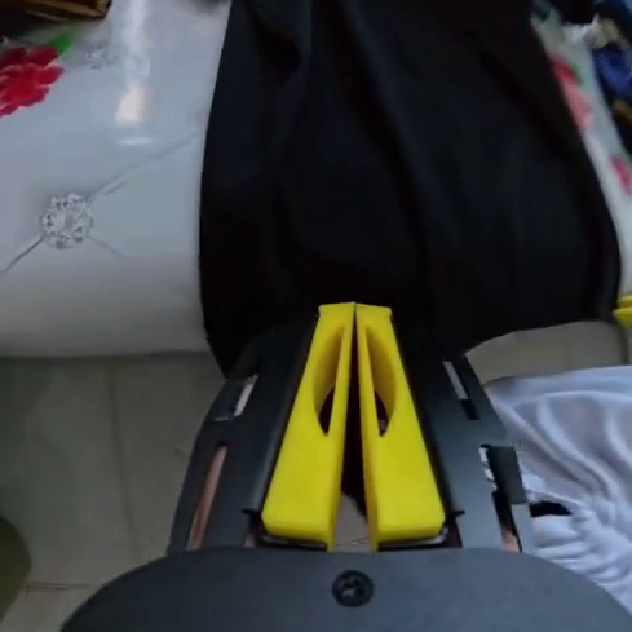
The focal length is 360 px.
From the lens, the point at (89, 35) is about 0.227 metres away.
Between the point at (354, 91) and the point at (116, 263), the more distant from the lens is the point at (354, 91).
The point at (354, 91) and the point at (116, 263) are 0.244 metres apart.
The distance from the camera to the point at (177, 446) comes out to 1.054 metres.
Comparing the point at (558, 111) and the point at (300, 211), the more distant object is the point at (558, 111).
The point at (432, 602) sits 0.043 metres from the camera.
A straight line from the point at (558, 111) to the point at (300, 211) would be 0.426 metres long.
